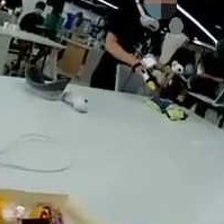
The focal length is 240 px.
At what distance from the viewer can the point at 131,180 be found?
0.524 metres

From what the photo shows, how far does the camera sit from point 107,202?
0.422 m

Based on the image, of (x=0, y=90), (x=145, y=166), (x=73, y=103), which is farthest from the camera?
(x=73, y=103)

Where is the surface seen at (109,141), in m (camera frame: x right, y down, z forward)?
(-0.006, 0.085, 0.690)

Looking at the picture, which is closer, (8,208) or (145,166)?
(8,208)

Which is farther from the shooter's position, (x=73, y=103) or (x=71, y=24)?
(x=71, y=24)

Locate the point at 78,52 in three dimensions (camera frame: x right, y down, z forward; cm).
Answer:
(-65.6, -119.0, 460.7)

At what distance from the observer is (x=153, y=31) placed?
4.964 feet

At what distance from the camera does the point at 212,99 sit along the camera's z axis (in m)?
1.823

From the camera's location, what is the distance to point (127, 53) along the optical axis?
1444 millimetres

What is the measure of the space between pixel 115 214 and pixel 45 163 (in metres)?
0.173

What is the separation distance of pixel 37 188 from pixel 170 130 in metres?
0.780

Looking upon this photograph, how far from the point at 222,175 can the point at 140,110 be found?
1.708ft

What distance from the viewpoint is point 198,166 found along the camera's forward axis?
2.480 feet

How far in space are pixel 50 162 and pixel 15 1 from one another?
12.383 ft

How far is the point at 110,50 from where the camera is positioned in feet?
4.817

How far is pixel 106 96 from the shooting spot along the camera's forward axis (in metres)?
1.197

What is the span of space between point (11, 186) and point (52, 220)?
111 millimetres

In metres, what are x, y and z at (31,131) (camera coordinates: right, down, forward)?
(-0.197, 0.047, 0.565)

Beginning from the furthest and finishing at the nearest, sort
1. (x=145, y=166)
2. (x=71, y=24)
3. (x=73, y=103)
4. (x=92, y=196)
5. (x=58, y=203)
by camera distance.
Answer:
(x=71, y=24) → (x=73, y=103) → (x=145, y=166) → (x=92, y=196) → (x=58, y=203)

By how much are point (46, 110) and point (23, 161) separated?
30.6cm

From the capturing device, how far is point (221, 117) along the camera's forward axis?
6.204ft

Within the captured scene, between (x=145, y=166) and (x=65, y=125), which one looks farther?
(x=65, y=125)
